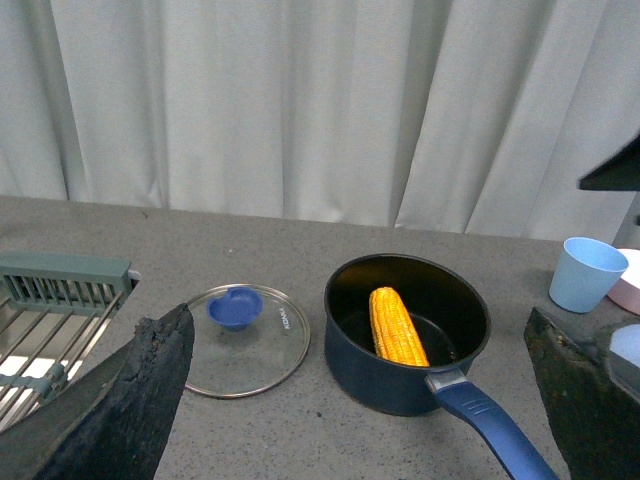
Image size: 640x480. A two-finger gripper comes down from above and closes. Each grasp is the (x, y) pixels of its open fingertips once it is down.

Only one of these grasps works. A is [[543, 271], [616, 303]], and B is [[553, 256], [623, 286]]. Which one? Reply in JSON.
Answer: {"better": "B", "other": "slips"}

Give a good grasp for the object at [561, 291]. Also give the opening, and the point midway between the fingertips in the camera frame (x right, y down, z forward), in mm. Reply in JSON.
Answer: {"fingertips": [[552, 256], [624, 285]], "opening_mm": 90, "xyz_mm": [369, 34, 546]}

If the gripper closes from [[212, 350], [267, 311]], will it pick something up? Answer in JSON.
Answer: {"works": true}

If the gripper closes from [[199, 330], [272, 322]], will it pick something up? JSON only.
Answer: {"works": true}

